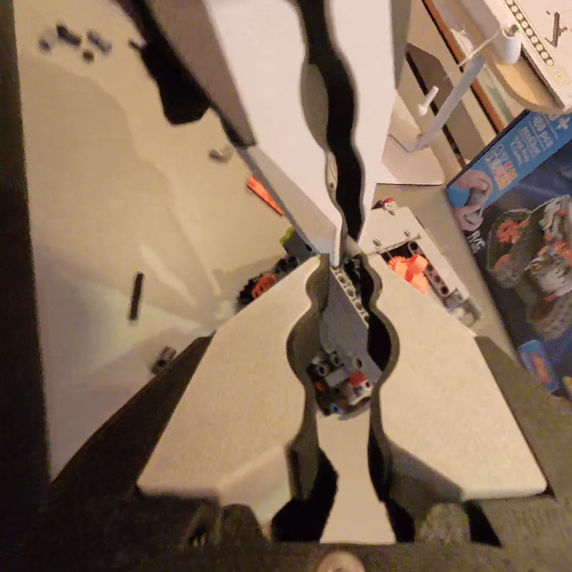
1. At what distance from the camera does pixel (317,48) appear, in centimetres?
13.6
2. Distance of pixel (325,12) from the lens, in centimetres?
12.5
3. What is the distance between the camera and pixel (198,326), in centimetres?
26.8
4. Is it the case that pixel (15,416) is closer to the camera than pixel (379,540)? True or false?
true
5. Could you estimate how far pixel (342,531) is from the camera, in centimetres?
24.0
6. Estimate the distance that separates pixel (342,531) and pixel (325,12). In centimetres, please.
26.0
